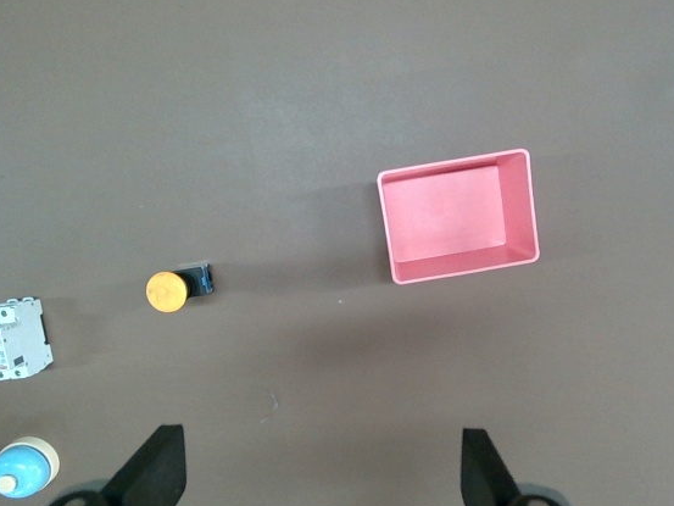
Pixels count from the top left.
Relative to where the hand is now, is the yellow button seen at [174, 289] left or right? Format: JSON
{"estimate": "left"}
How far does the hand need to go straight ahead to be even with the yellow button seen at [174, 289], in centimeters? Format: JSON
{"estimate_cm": 28.2}
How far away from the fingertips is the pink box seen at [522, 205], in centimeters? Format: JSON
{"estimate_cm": 36.8}
